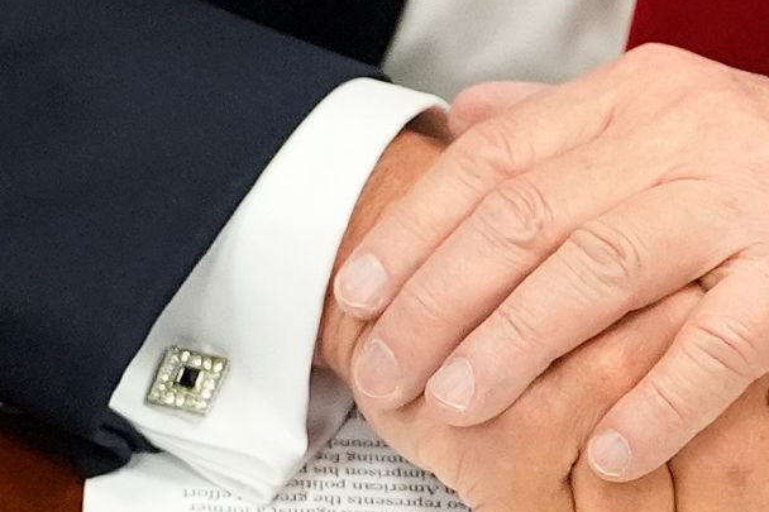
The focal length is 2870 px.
Could you estimate how far the white shirt cuff at <272, 302> is from the camera? Give it in millimeters. Roughly is fine.
Answer: In camera coordinates, the white shirt cuff at <272, 302> has a depth of 666 millimeters.
